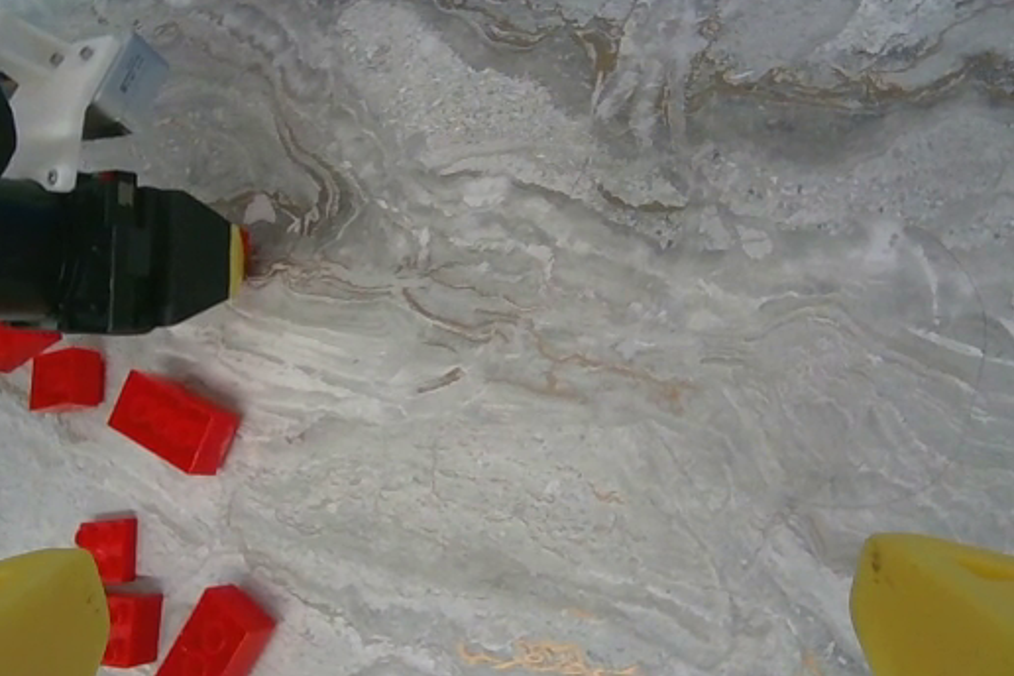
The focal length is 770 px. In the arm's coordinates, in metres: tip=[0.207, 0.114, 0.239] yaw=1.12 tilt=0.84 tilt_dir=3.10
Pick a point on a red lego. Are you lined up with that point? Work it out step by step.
Red lego: pixel (225, 635)
Spot straight below the gripper: (717, 545)
Offset right in the picture ≈ -0.211 m
Offset up in the picture ≈ -0.037 m
Picture right, in the arm's axes = (cos(yaw), sin(yaw)) = (cos(1.12), sin(1.12)) = (0.436, 0.900)
Picture up, in the arm's axes = (-sin(yaw), cos(yaw)) = (-0.900, 0.436)
Move = offset right × picture right + offset up × picture up = -0.211 × (0.436, 0.900) + (-0.037) × (-0.900, 0.436) = (-0.059, -0.206) m
Target = tip + move = (0.207, 0.114) + (-0.059, -0.206) = (0.148, -0.092) m
Distance to move = √((-0.059)² + (-0.206)²) = 0.214 m
Lined up (within 0.02 m)? 0.214 ≥ 0.02, so no
